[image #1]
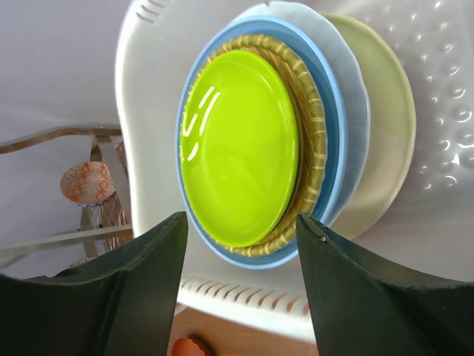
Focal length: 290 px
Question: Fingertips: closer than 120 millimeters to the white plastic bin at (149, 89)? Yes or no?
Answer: No

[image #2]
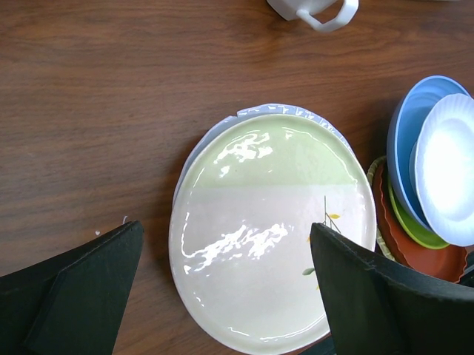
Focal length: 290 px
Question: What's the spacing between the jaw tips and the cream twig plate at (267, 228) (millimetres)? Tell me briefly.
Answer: Close to 108 millimeters.

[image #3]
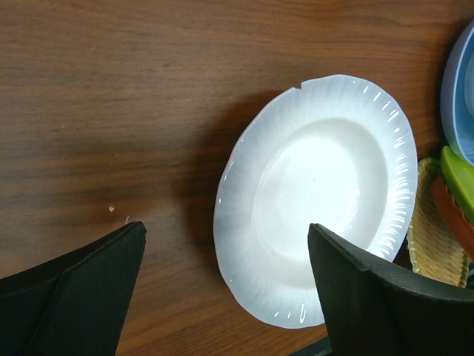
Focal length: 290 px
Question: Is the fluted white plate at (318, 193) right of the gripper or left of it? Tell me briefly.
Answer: Easy: right.

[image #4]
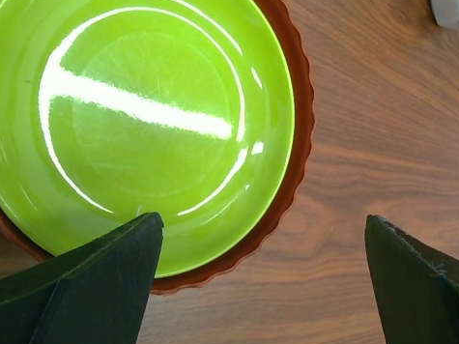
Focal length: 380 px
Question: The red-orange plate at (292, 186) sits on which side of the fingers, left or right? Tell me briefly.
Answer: Right, that's it.

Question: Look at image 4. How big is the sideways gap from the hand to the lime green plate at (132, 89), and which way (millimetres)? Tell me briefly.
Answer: Something like 61 millimeters to the left.

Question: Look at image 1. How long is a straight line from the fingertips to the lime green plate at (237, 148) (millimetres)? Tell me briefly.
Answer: Something like 93 millimeters.

